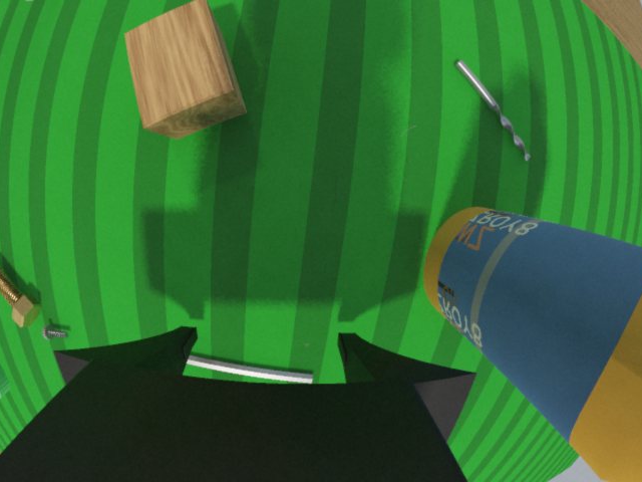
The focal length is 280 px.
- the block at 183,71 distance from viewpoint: 7 centimeters
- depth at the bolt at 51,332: 11 centimeters
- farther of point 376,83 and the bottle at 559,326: point 376,83
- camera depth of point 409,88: 11 centimeters
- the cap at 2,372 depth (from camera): 11 centimeters
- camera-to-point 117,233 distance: 11 centimeters
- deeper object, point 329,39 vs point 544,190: point 544,190
